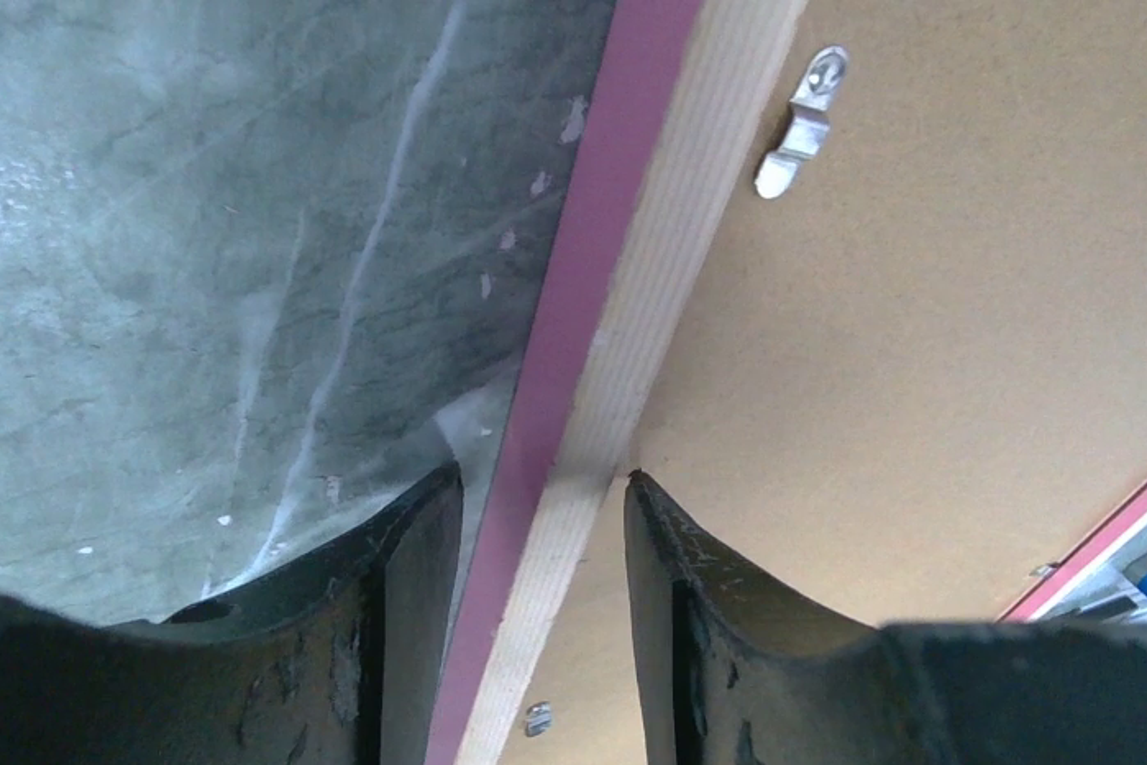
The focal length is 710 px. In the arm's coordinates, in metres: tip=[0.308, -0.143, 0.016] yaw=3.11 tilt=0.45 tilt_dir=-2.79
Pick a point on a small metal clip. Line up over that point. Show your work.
Small metal clip: at (814, 94)
Where the gripper would land: (540, 481)
Offset right in the image ≈ 0.048 m
Offset up in the image ≈ 0.074 m
Image right, in the arm's axes = (cos(yaw), sin(yaw)) = (cos(3.11), sin(3.11)) = (-1.000, 0.032)
Image up, in the arm's axes = (-sin(yaw), cos(yaw)) = (-0.032, -1.000)
Move = offset right * image right + offset up * image up = 0.048 * (-1.000, 0.032) + 0.074 * (-0.032, -1.000) = (-0.050, -0.072) m
Target = tip + move = (0.308, -0.143) + (-0.050, -0.072) = (0.258, -0.215) m
Distance to move = sqrt((-0.050)^2 + (-0.072)^2) = 0.088 m
Lined up before the move (within 0.02 m)? 0.088 >= 0.02, so no
